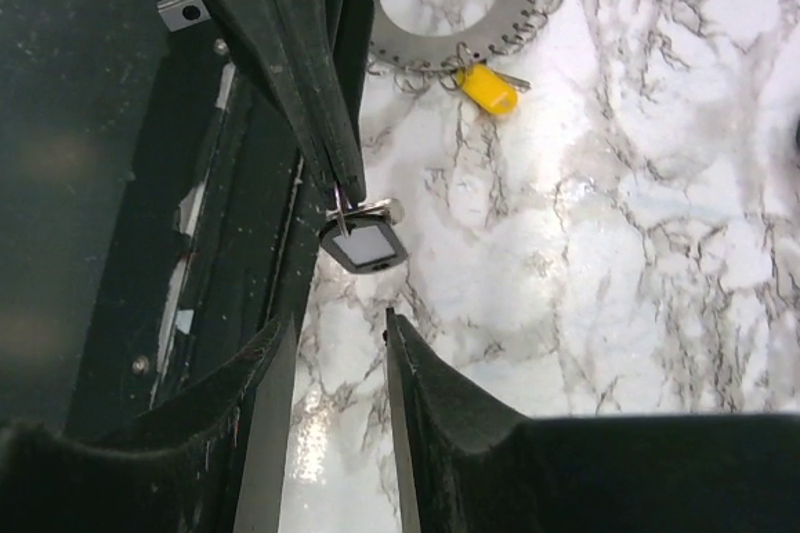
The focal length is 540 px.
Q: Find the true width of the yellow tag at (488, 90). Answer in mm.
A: Looks like 22 mm.
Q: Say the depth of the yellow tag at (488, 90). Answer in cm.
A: Approximately 35.8 cm.
